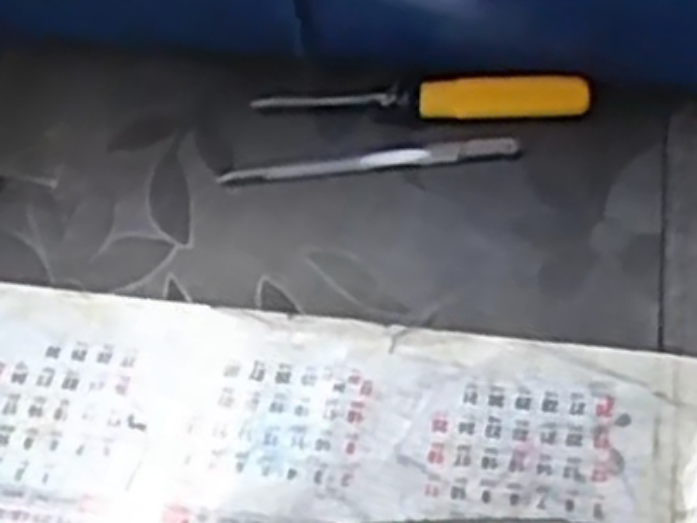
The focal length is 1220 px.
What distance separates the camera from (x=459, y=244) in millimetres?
434

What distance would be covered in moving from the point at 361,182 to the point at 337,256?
31 mm

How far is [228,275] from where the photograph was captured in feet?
1.435

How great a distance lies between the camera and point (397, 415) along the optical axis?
0.406 metres

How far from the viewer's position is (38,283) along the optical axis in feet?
1.451

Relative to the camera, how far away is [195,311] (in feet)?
1.413

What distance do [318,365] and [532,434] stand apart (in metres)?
0.076

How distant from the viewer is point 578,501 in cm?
38.5

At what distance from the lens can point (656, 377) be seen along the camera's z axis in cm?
39.9

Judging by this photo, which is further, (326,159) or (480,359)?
(326,159)

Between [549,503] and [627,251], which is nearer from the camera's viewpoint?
[549,503]

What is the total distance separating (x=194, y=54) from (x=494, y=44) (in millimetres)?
114

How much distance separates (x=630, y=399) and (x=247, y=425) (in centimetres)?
12.8

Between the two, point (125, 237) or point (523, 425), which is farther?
point (125, 237)

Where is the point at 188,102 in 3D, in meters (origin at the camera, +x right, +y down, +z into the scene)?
(-0.061, -0.061, 0.473)

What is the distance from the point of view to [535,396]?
403 mm

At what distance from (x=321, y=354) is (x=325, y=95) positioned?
0.104 m

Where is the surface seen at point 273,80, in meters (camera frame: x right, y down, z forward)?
(-0.028, -0.068, 0.463)

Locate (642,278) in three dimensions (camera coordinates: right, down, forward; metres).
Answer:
(0.103, 0.006, 0.422)

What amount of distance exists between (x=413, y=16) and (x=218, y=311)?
0.123 metres

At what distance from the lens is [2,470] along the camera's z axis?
0.409m
